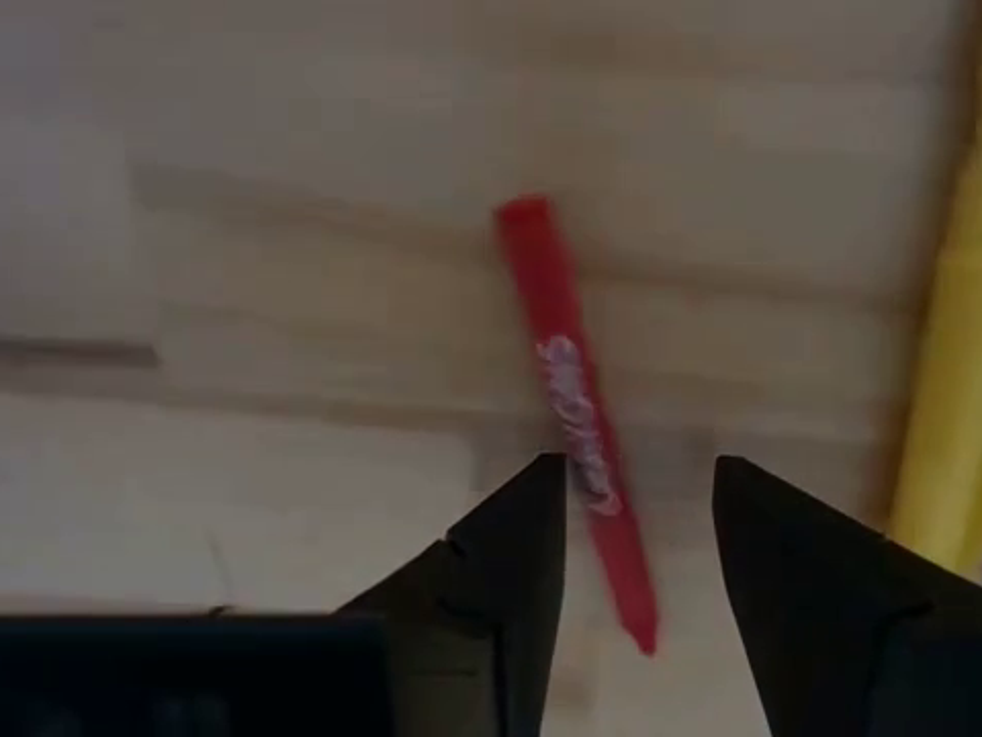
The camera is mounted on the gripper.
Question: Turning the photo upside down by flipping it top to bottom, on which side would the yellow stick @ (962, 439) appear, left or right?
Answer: Right.

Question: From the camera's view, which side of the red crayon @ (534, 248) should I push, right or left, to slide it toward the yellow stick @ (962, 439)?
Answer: Left.

